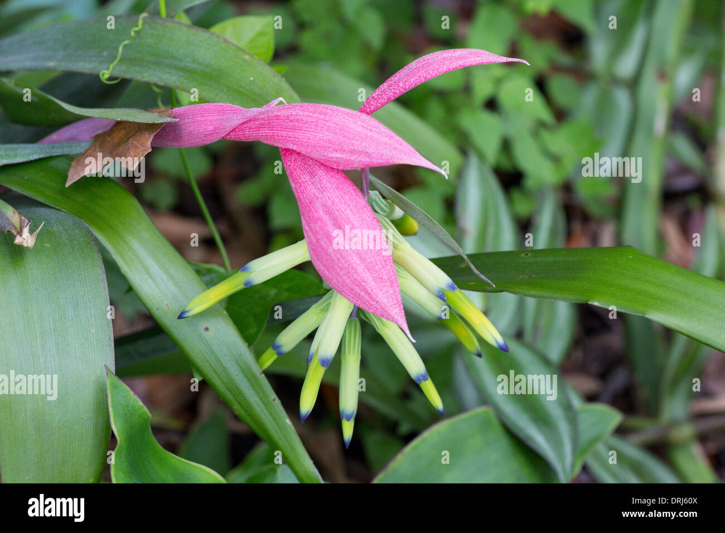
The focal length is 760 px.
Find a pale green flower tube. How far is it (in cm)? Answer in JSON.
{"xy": [348, 376], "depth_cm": 23.5}
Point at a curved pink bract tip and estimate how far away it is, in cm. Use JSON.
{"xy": [330, 136], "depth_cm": 21.5}
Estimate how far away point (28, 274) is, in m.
0.237
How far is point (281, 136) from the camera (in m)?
0.221
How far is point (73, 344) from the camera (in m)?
0.233
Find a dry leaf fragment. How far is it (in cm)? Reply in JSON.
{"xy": [116, 148], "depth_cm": 25.1}
